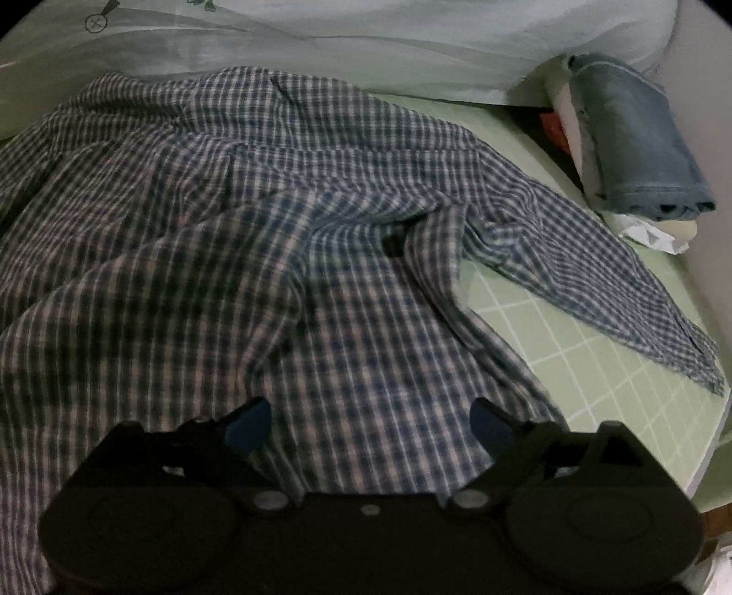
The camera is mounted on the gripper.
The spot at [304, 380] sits 17.5 cm from the camera.
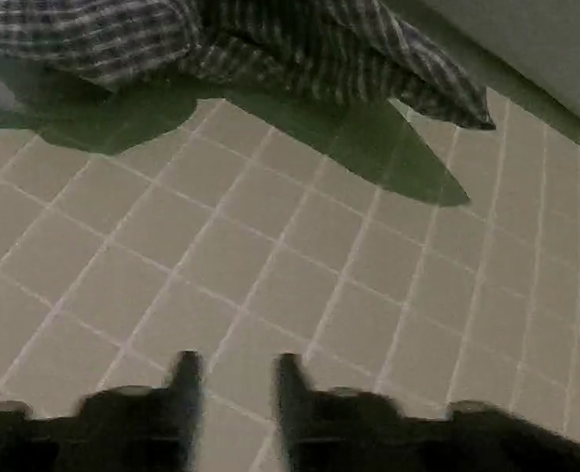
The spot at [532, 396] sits 30.2 cm from the camera.
